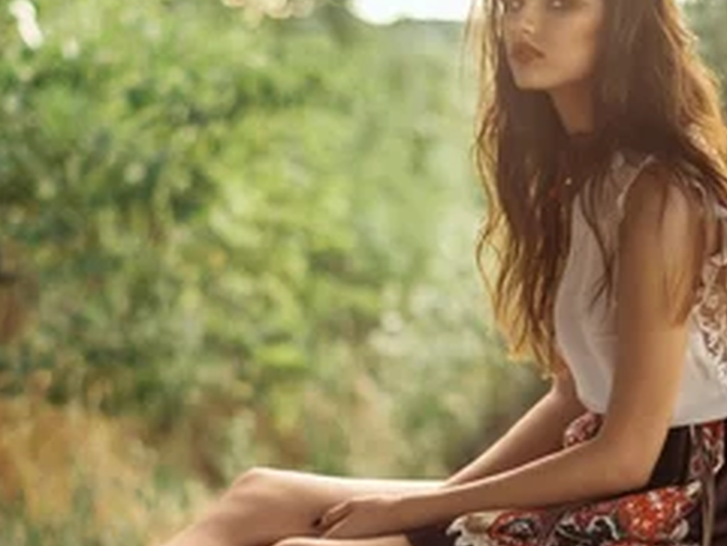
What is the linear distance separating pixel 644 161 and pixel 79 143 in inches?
136

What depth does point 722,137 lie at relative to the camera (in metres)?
2.87

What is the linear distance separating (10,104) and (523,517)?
3439 millimetres

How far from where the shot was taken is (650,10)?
2.82 metres

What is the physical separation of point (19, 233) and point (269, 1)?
3936 millimetres

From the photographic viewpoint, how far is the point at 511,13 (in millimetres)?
2925

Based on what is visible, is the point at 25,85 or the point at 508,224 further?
the point at 25,85

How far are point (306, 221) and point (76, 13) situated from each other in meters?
1.27

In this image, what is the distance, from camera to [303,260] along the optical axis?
689 centimetres

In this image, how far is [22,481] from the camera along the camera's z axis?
554 centimetres

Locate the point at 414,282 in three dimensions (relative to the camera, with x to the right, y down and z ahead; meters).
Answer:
(0.25, 0.05, 8.13)

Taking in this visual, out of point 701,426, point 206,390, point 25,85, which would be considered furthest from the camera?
point 206,390

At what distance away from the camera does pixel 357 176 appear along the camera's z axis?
866cm

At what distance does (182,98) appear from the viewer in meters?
6.12

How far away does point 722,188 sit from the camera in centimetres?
271

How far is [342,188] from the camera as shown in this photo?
24.5 ft

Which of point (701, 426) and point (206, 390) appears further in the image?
point (206, 390)

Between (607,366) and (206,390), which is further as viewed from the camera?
(206,390)

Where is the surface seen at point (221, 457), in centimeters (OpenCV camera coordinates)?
(-54, 71, 631)

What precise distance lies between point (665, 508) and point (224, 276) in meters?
4.07

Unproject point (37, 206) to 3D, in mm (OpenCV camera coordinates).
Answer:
(-1150, -233, 5829)

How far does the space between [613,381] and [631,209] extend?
28cm

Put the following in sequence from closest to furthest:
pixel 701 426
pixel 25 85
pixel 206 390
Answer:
pixel 701 426 → pixel 25 85 → pixel 206 390
